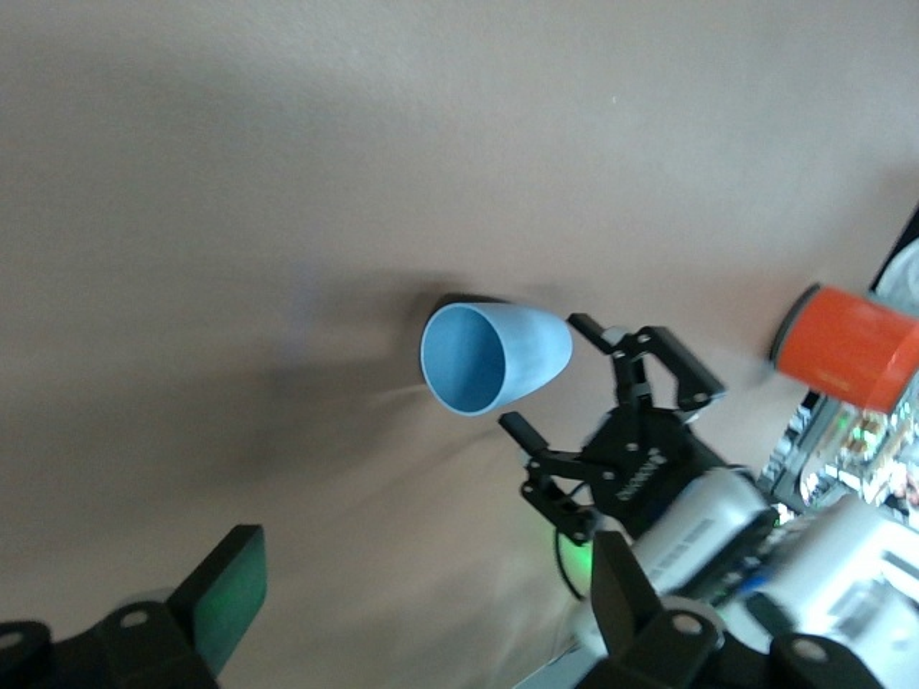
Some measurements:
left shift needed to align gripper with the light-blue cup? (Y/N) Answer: N
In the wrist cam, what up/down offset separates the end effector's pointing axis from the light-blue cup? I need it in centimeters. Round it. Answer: Moving 4 cm up aligns it.
